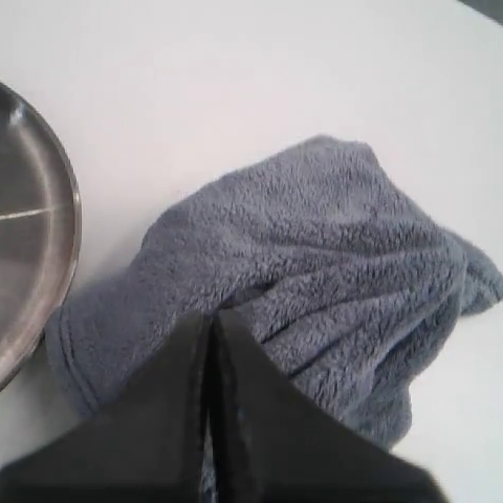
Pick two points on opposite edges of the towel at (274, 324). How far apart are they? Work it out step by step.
Actual size: about 15.4 cm
Edges: (163, 213), (393, 443)
Size in the image = sqrt((393 - 163)^2 + (443 - 213)^2) = 325 px
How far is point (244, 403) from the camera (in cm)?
7.6
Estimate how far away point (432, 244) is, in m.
0.22
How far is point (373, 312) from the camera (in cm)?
19.7
